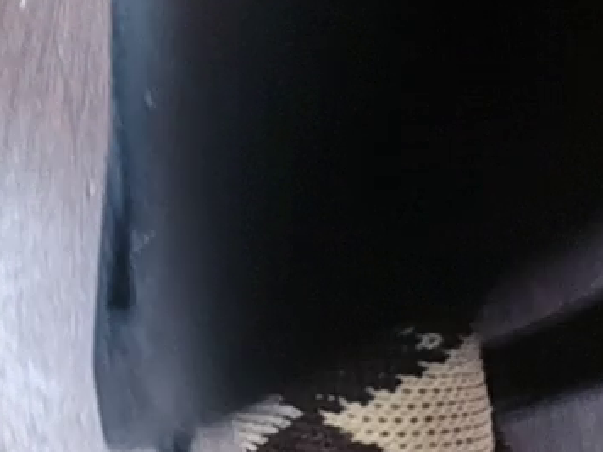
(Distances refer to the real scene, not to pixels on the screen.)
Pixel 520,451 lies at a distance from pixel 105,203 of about 103 millimeters.
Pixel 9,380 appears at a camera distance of 106 millimeters.
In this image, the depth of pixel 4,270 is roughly 113 millimeters.
